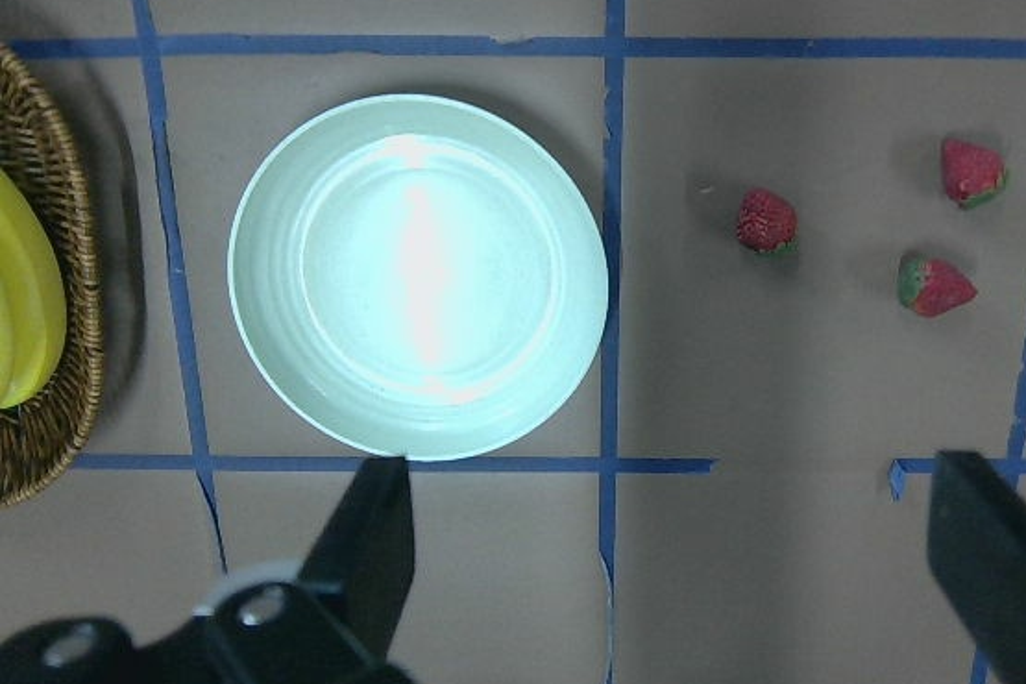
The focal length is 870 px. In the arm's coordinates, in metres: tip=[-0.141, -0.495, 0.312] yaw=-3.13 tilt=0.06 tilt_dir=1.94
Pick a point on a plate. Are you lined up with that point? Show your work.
Plate: at (418, 274)
Spot straight below the gripper: (629, 188)
Offset right in the picture ≈ -0.114 m
Offset up in the picture ≈ -0.045 m
Picture right, in the arm's axes = (cos(yaw), sin(yaw)) = (cos(-3.13), sin(-3.13)) = (-1.000, -0.012)
Picture up, in the arm's axes = (-sin(yaw), cos(yaw)) = (0.012, -1.000)
Move = offset right · picture right + offset up · picture up = -0.114 · (-1.000, -0.012) + (-0.045) · (0.012, -1.000) = (0.113, 0.046) m
New position = tip + move = (-0.141, -0.495) + (0.113, 0.046) = (-0.028, -0.449) m
Distance to move = √(0.113² + 0.046²) = 0.122 m
Lined up (within 0.02 m)? 0.122 ≥ 0.02, so no
